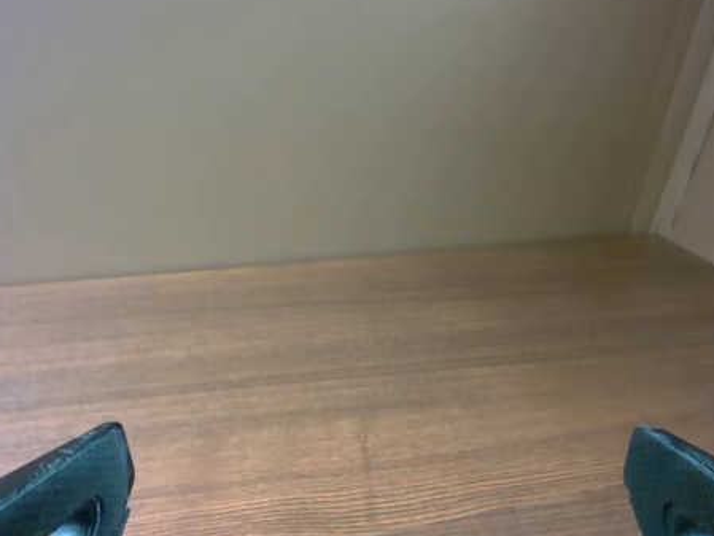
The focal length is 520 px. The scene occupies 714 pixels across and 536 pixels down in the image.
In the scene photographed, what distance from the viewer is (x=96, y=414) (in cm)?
39.8

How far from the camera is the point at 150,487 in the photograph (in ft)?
1.095

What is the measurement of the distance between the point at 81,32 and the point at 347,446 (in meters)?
0.438

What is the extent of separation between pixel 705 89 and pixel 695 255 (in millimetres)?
210

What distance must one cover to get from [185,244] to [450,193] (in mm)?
320

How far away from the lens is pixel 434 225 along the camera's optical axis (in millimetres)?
647

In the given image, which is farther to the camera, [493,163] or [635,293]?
[493,163]

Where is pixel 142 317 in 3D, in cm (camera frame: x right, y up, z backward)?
(-21.2, -4.9, -52.5)

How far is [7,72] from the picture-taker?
492mm

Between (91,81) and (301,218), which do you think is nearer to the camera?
(91,81)

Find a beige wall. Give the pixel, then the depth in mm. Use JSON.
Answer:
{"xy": [283, 105], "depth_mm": 546}

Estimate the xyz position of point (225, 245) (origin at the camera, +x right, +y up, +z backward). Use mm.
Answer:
(-153, 26, -614)

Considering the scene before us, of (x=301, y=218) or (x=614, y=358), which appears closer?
(x=614, y=358)

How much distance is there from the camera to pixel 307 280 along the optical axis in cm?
59.2

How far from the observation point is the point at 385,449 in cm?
35.6

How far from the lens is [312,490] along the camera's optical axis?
1.074ft

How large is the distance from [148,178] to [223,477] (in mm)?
349

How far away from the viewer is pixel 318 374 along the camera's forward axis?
1.424 ft
